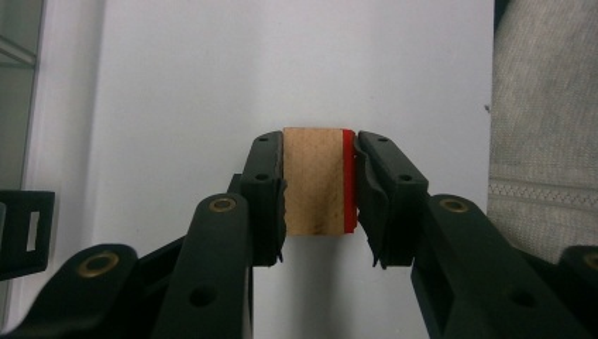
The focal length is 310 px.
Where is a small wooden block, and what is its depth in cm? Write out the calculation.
Pixel: (315, 182)
Endpoints: (319, 127), (321, 234)
Apparent size = sqrt((321 - 319)^2 + (234 - 127)^2) = 107 px
Physical size: about 3.4 cm
Distance from the camera = focal length * physical size / apparent size = 310 * 3.4 / 107 = 9.9 cm
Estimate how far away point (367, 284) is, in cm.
11.8
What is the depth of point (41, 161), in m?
0.111
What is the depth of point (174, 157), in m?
0.115
